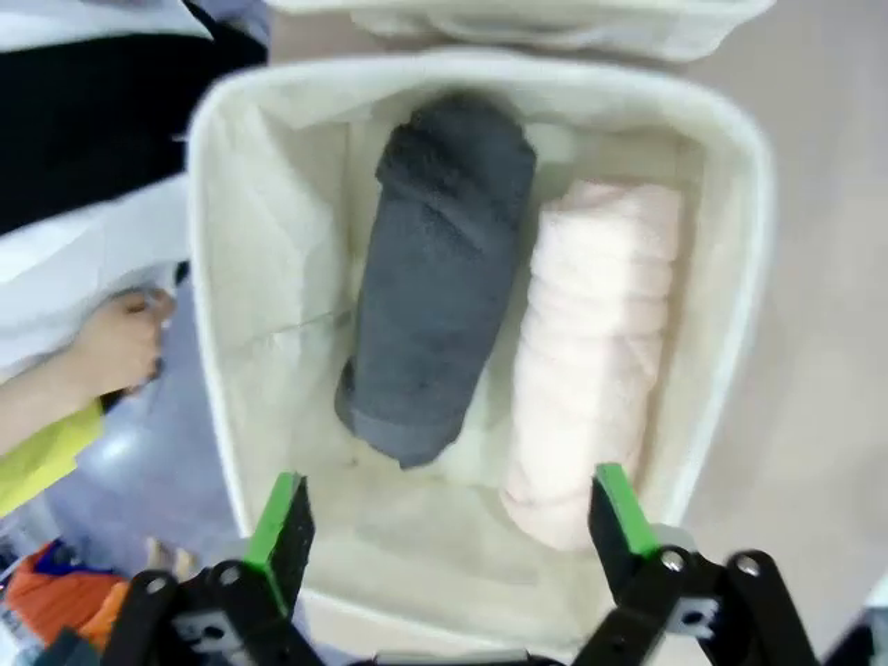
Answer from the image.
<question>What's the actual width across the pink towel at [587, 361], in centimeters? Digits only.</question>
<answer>7.5</answer>
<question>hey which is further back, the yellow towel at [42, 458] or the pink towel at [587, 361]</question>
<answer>yellow towel</answer>
